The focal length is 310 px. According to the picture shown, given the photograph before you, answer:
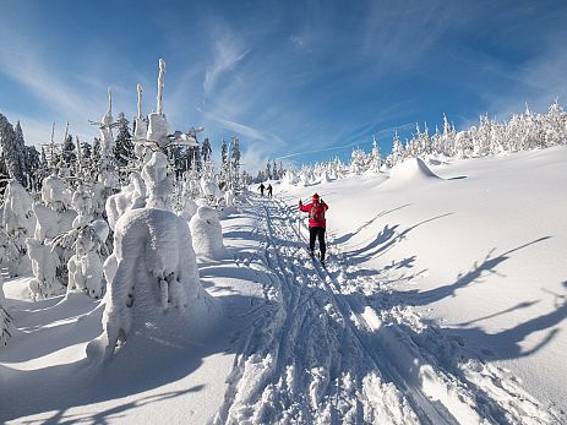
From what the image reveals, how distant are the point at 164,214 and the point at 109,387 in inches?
81.4

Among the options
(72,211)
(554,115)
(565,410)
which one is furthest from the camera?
(554,115)

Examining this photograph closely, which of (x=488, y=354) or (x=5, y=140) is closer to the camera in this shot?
(x=488, y=354)

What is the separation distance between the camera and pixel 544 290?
4.79 m

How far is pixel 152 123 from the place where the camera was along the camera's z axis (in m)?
7.70

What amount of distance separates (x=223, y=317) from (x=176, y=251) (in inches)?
51.9

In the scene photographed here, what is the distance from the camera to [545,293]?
15.5ft

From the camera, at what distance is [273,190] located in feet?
211

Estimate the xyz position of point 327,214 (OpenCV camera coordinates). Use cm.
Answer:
(277, 18, 1928)

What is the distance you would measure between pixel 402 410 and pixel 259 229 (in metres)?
13.2

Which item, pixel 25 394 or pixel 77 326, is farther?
pixel 77 326

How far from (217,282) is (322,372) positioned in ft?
11.8

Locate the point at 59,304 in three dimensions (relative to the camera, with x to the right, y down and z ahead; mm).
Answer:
(-5478, 2262, 7800)

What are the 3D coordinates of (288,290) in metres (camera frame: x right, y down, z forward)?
(0.11, 1.70, 6.69)

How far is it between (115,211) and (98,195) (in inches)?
146

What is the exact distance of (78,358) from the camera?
4162 millimetres

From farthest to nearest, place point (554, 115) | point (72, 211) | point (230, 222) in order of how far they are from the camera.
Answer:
1. point (554, 115)
2. point (230, 222)
3. point (72, 211)

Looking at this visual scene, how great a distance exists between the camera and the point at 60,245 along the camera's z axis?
9.62 m

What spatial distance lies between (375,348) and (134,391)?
3.02 m

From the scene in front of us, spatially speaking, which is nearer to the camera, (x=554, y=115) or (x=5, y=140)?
(x=5, y=140)

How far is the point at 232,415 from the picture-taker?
9.45 ft

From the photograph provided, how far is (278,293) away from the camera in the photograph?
20.7ft

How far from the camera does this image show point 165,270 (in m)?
4.11
